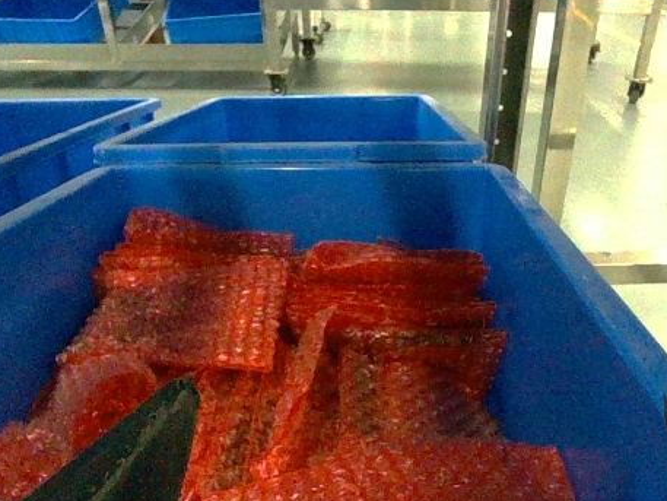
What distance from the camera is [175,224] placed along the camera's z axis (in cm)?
48.1

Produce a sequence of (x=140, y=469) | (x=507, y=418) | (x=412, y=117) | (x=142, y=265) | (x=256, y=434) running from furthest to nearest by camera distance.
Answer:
(x=412, y=117) → (x=142, y=265) → (x=507, y=418) → (x=256, y=434) → (x=140, y=469)

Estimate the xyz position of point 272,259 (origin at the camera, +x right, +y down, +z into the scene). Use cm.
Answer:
(-4.7, 0.7, 46.0)

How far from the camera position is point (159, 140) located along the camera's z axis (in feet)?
2.16

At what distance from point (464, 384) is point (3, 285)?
300mm

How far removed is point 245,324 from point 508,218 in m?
0.19

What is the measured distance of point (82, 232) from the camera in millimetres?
449

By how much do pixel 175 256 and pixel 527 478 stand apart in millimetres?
312

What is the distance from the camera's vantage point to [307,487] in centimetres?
24.9

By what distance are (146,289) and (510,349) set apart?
0.857 ft

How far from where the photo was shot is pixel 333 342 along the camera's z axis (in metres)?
0.39

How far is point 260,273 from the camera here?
431 millimetres

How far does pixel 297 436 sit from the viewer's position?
0.959 feet

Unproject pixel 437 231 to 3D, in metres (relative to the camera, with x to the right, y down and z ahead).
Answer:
(0.092, -0.017, 0.517)

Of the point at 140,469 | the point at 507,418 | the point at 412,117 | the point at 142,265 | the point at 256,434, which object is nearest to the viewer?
the point at 140,469

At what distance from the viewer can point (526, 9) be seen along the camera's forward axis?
2.294 feet

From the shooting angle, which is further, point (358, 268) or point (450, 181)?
point (450, 181)

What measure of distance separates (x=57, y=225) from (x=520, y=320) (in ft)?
1.05

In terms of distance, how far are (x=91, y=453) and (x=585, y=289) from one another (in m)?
0.24

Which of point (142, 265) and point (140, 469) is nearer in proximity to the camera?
point (140, 469)

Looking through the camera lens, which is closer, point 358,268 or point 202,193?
point 358,268

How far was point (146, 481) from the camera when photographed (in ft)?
0.27

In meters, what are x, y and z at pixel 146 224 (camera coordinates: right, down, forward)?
(-0.148, -0.021, 0.480)
